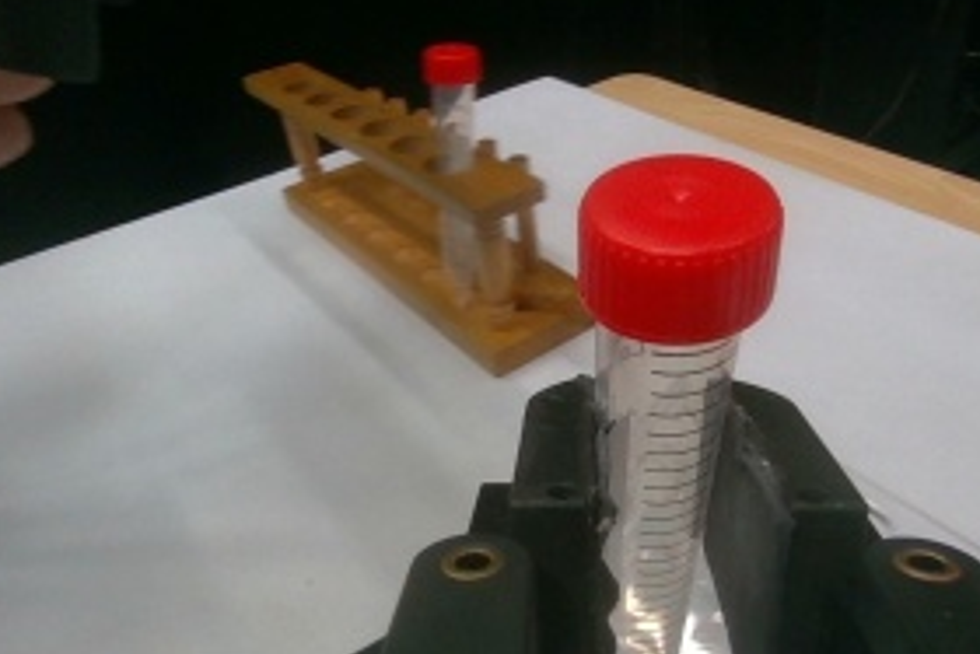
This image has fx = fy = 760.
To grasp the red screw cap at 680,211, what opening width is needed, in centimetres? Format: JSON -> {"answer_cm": 1.7}
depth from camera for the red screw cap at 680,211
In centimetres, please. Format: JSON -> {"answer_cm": 6.3}
